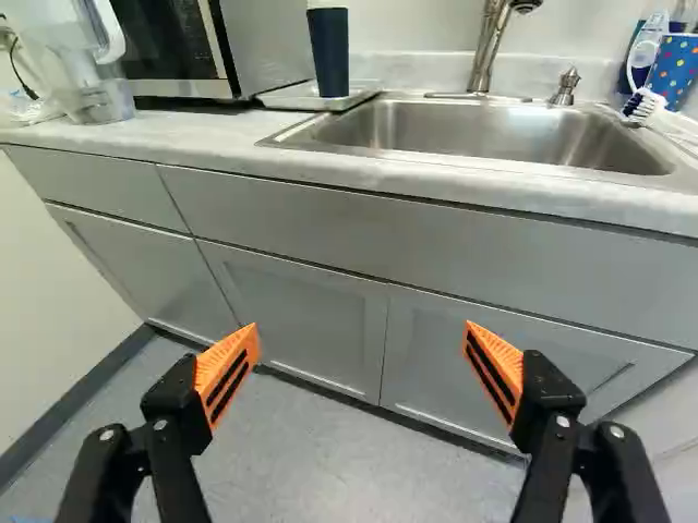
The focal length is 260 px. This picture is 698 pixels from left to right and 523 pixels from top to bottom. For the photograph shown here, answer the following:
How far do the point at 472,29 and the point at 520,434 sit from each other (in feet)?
3.042

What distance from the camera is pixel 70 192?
649mm

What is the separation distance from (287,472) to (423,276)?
2.615 feet

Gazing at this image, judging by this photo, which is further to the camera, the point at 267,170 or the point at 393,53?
the point at 393,53

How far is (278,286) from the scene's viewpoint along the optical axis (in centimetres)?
59.8

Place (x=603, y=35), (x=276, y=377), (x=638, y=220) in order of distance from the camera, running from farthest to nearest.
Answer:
1. (x=276, y=377)
2. (x=603, y=35)
3. (x=638, y=220)

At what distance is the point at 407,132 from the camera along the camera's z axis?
73.0 centimetres

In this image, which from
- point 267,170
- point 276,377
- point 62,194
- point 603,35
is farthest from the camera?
point 276,377

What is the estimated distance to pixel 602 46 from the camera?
605mm

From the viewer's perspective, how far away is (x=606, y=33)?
23.12 inches

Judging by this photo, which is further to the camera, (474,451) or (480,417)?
(474,451)

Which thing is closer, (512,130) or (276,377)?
(512,130)

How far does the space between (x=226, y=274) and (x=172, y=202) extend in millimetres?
193

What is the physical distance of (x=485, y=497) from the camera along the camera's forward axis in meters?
0.764

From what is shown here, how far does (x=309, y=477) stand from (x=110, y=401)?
0.810m

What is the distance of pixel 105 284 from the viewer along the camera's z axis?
1.007 meters

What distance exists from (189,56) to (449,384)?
922 millimetres

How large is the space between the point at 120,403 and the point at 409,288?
118.9 cm

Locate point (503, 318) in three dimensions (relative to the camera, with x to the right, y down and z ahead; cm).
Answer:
(24.1, 7.6, 43.7)

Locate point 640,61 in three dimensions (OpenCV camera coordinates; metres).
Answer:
(0.622, -0.468, 0.539)

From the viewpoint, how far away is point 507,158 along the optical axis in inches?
26.89

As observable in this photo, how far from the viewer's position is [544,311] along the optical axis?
0.398 m

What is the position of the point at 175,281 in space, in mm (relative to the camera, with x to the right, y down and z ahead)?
(-542, 25, 768)
